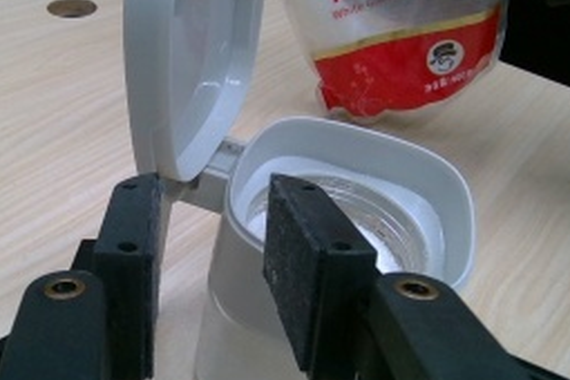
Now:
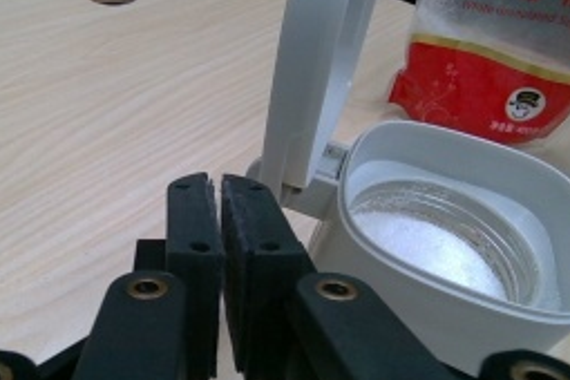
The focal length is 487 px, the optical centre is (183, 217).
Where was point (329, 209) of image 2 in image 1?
[223, 202]
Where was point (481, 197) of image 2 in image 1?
[382, 189]
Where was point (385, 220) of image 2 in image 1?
hidden
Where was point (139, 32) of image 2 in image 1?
[96, 42]
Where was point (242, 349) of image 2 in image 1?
on the gripper
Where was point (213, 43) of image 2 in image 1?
hidden
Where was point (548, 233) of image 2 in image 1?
[439, 221]
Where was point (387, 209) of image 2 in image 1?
hidden
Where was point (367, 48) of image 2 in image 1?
hidden
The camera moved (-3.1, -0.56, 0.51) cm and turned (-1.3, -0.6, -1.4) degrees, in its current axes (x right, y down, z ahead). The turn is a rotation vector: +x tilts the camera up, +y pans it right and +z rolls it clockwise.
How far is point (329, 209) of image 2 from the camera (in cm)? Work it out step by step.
In image 1: (223, 202)
Lens distortion: small
Without the rotation = (223, 202) rotated by (1.3, 0.6, 1.4) degrees = (229, 192)
Parallax in x = 229 - 329 = -100 px
Pixels from centre = 229 - 183 = 46 px
Depth = (focal length * move right - pixels from centre * move ahead) / parallax = (487 * (-3.1) - 46 * 0.51) / (-100) = (-1509.7 - 23.46) / (-100) = -1533.16 / (-100) = 15.3 cm
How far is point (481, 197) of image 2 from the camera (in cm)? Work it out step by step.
In image 1: (382, 189)
Lens distortion: small
Without the rotation = (382, 189) rotated by (1.3, 0.6, 1.4) degrees = (389, 183)
Parallax in x = 389 - 481 = -92 px
Pixels from centre = 389 - 183 = 206 px
Depth = (focal length * move right - pixels from centre * move ahead) / parallax = (487 * (-3.1) - 206 * 0.51) / (-92) = (-1509.7 - 105.06) / (-92) = -1614.76 / (-92) = 17.6 cm
